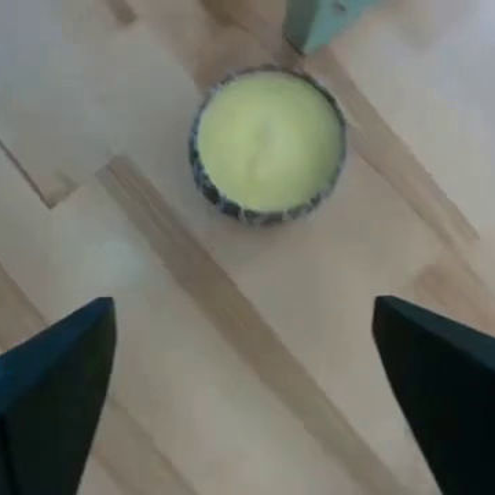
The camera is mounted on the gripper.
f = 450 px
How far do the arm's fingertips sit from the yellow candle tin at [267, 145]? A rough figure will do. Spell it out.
Nine centimetres
